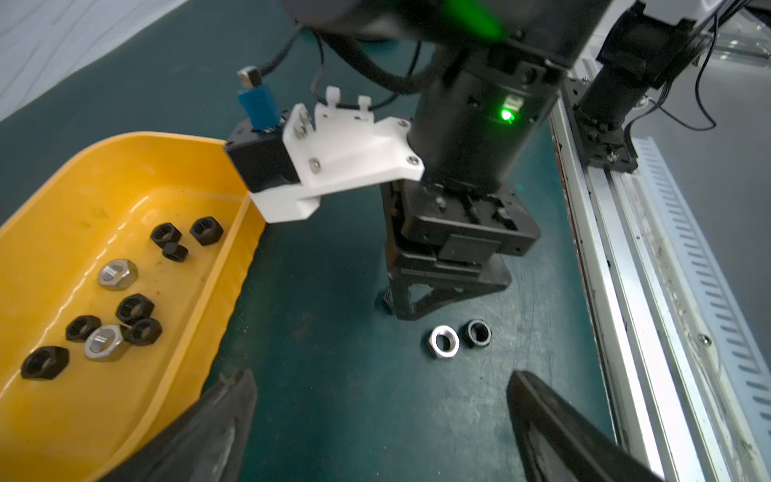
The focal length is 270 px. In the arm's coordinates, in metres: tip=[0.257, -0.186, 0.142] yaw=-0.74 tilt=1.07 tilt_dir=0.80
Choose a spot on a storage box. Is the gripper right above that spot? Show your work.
Storage box: pixel (125, 141)
Spot straight below the gripper: (372, 410)
Offset right in the image ≈ -0.234 m
Offset up in the image ≈ 0.195 m
Image right, in the arm's axes = (cos(yaw), sin(yaw)) = (cos(-0.74), sin(-0.74)) = (0.738, -0.674)
Image up, in the arm's axes = (-sin(yaw), cos(yaw)) = (0.674, 0.738)
Move = offset right * image right + offset up * image up = -0.234 * (0.738, -0.674) + 0.195 * (0.674, 0.738) = (-0.041, 0.302) m
New position = tip + move = (0.257, -0.186) + (-0.041, 0.302) = (0.216, 0.116) m
Distance to move = sqrt((-0.041)^2 + 0.302^2) = 0.305 m
Lined up (within 0.02 m)? 0.305 >= 0.02, so no
